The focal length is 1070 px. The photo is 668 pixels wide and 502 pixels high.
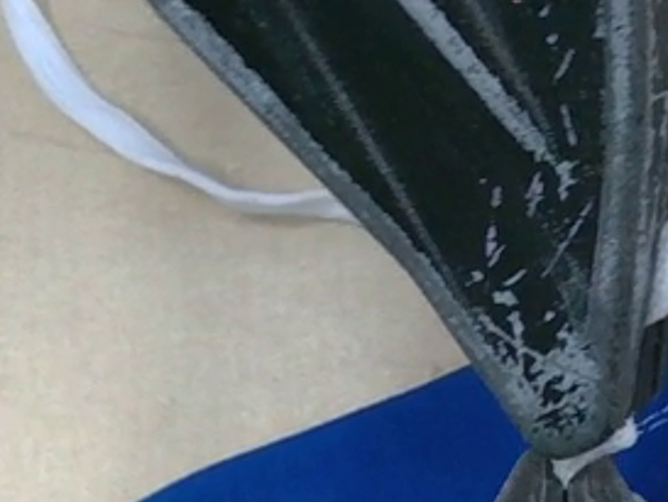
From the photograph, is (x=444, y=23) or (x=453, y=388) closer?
(x=444, y=23)

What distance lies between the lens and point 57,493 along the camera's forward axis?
25.7cm

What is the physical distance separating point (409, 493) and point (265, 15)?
0.098m

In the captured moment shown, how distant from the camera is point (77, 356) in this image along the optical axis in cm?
26.7

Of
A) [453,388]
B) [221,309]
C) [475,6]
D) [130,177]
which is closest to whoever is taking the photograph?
[475,6]

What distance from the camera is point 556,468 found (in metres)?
0.129

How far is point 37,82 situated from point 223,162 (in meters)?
0.058

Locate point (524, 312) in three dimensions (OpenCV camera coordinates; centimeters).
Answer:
(2.1, 0.7, 11.6)

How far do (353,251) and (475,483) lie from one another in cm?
8.1

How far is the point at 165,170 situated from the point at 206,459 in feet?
0.238

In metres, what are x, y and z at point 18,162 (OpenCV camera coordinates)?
(-0.076, -0.021, 0.291)

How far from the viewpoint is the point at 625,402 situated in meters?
0.115

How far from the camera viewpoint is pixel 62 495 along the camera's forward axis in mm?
257

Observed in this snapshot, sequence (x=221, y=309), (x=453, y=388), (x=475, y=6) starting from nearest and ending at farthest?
(x=475, y=6), (x=453, y=388), (x=221, y=309)

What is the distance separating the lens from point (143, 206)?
27.5cm

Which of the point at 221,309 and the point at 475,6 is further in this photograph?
the point at 221,309

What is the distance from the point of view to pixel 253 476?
20.4cm

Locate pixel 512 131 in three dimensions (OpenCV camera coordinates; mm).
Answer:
(18, -12, 109)

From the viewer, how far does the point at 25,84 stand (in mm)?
299

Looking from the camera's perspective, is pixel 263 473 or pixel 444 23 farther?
pixel 263 473

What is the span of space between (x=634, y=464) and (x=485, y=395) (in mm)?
34

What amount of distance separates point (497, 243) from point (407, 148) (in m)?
0.014

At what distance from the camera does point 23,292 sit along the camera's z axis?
278 millimetres
